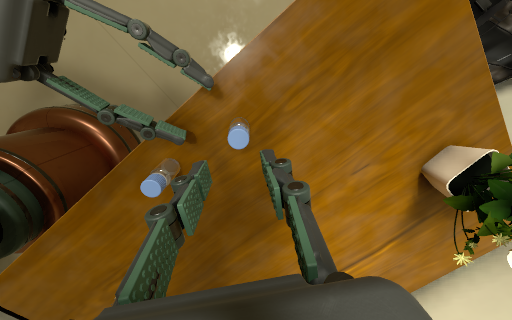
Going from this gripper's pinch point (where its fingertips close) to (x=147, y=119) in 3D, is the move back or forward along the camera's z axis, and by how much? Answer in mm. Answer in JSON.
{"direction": "forward", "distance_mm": 49}

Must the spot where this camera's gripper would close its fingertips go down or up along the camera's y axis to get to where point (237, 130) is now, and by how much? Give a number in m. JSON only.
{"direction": "up", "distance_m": 0.046}

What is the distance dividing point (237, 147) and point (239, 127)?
0.023 meters

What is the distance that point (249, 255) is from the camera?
0.372m

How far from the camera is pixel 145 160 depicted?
29.2 centimetres

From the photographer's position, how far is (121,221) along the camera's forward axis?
1.075ft

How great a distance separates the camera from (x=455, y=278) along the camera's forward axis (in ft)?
1.383

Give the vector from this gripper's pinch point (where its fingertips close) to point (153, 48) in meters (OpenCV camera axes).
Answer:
(-0.077, -0.118, 0.013)

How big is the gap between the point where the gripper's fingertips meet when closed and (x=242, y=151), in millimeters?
130

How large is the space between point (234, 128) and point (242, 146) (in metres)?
0.022

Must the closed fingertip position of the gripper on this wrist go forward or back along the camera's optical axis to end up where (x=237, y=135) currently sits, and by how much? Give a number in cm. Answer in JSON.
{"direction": "forward", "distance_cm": 4.6}

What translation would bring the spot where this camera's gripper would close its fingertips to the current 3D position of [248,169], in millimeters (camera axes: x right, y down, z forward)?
(6, 1, 139)

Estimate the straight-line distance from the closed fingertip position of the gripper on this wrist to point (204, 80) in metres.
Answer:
0.109

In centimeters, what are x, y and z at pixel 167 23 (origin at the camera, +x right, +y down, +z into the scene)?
(-38.0, -58.6, 83.5)

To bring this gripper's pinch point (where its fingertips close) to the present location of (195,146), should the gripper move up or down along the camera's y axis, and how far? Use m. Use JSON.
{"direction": "up", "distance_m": 0.034}

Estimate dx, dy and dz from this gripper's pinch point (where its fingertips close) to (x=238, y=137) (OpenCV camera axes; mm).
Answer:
(-1, -39, 47)

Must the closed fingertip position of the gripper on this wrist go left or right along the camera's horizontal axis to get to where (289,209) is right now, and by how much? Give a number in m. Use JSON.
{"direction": "right", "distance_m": 0.035}

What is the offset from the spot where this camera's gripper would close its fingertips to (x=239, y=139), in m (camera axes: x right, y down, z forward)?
(0.000, -0.037, 0.048)

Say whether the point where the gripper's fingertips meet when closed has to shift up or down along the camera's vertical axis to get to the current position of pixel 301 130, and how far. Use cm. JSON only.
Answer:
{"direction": "up", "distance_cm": 5.8}

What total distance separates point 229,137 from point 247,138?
0.065 feet
